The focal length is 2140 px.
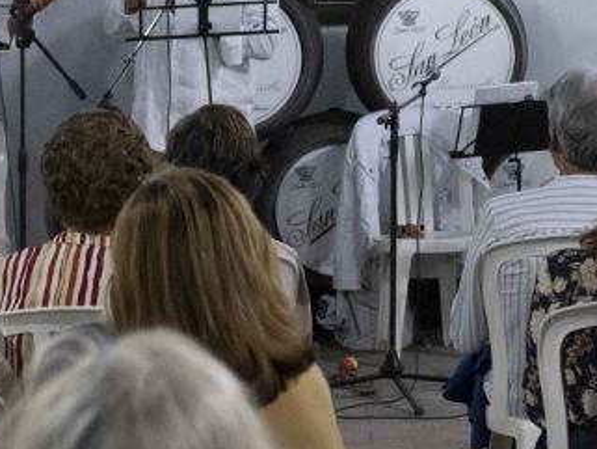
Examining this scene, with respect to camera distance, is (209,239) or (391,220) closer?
(209,239)

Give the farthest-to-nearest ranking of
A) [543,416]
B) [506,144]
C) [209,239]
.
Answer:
[506,144]
[543,416]
[209,239]

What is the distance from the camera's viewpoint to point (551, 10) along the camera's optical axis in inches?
343

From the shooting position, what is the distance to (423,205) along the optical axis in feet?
26.1

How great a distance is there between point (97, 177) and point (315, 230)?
164 inches

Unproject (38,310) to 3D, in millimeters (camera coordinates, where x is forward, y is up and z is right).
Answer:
(3710, -147, -448)

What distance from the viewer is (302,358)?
280 centimetres

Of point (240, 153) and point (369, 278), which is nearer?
point (240, 153)

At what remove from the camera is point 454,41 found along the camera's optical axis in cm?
814

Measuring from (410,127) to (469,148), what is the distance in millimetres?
560

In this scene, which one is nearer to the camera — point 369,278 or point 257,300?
point 257,300

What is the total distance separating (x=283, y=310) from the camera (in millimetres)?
2795

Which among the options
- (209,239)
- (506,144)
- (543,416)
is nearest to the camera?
(209,239)

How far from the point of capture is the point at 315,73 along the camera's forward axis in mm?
8181

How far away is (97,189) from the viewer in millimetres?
4012

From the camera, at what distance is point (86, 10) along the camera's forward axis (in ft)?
28.3

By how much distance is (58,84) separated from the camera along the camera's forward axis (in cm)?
870

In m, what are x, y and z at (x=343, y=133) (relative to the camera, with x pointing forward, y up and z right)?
(8.14, 0.35, 0.17)

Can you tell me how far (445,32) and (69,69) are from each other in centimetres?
158

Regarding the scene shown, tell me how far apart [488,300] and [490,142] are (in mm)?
2704

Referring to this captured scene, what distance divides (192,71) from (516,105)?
137 cm

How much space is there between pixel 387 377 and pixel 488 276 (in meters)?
2.77

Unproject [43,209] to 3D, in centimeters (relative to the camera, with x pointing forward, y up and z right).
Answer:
(876, 6, -104)
